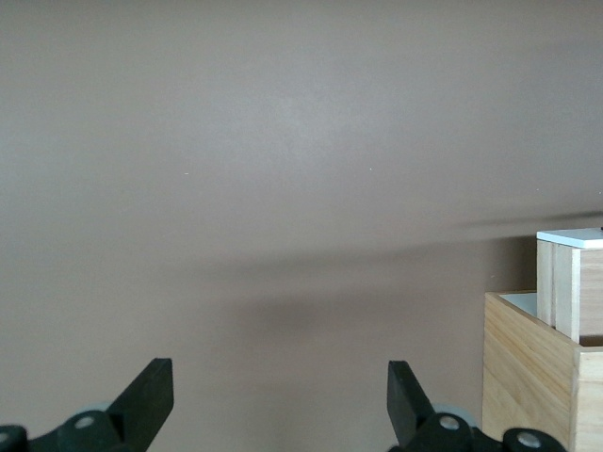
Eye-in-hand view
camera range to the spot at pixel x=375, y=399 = 0.603 meters
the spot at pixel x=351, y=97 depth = 0.530 meters
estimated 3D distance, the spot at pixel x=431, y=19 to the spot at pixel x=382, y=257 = 0.351 meters
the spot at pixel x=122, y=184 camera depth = 0.552 meters
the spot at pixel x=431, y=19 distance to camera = 0.513 meters
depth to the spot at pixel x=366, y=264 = 0.569 meters
